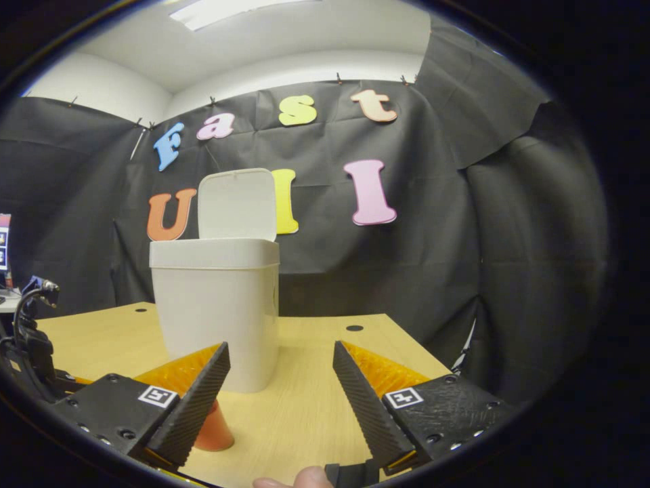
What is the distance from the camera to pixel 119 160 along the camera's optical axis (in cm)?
82.7

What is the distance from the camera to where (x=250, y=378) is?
278 millimetres

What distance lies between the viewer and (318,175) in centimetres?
84.6

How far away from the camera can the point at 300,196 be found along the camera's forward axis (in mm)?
840

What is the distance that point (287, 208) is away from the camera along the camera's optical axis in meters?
0.841

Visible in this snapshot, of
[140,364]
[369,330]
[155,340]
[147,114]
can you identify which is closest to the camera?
[140,364]

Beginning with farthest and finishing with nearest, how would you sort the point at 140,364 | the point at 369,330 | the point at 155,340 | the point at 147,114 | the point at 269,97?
the point at 147,114 → the point at 269,97 → the point at 369,330 → the point at 155,340 → the point at 140,364

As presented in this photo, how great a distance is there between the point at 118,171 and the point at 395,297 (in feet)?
5.761

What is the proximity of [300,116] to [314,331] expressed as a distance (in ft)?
3.498

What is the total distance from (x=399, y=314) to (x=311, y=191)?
2.111ft

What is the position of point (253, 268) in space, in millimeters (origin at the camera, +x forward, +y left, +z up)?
(289, 100, -39)

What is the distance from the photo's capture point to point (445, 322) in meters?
0.727

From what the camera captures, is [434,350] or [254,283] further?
[434,350]

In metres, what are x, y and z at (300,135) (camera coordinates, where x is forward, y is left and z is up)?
(0.890, 0.092, 0.577)

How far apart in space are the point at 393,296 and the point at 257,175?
65.4 cm

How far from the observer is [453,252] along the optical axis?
0.737 metres

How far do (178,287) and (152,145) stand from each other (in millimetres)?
1440

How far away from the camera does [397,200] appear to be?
78.1 cm

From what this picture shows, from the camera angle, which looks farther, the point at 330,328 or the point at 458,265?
the point at 458,265

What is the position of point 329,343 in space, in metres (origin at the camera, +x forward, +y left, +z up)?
(0.520, -0.022, -0.299)

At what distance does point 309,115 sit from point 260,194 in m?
0.746

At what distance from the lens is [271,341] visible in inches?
13.97

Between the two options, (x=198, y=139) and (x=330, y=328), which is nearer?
(x=330, y=328)
